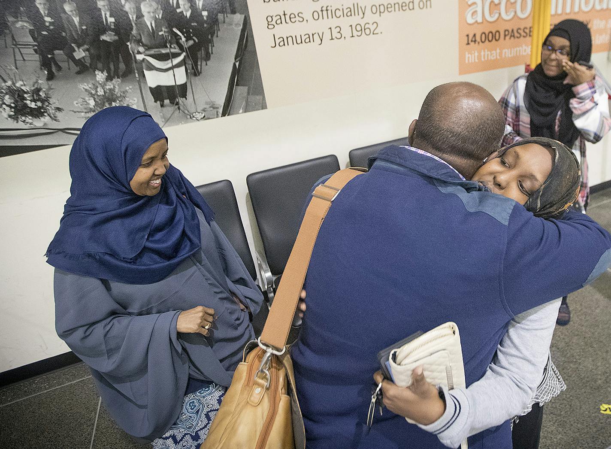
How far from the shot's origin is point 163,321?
45.9 inches

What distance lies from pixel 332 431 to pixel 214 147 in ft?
6.16

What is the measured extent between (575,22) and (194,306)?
261 centimetres

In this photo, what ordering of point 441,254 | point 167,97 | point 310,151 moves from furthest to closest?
1. point 310,151
2. point 167,97
3. point 441,254

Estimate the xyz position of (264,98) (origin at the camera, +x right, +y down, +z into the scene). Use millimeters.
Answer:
(-253, -782, 2299)

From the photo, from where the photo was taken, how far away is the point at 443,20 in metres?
2.55

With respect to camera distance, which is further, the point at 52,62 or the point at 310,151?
the point at 310,151

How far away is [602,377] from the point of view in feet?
6.19

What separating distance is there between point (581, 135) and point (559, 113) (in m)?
0.21

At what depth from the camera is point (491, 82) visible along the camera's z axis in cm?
288

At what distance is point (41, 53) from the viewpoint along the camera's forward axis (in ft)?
5.99

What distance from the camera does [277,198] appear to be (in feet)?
7.57

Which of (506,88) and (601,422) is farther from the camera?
(506,88)

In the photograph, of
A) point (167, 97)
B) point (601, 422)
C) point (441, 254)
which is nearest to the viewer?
point (441, 254)

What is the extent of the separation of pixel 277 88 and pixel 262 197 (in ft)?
2.25

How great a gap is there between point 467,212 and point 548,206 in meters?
0.36

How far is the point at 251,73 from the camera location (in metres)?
2.22

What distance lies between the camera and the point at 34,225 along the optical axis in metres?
2.13

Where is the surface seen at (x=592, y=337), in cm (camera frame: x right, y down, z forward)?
(165, 65, 213)

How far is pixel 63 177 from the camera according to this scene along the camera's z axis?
2092mm

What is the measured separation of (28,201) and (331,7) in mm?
2081

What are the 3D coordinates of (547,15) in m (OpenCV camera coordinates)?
(1.74, -1.50, 2.67)

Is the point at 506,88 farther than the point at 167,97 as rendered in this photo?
Yes
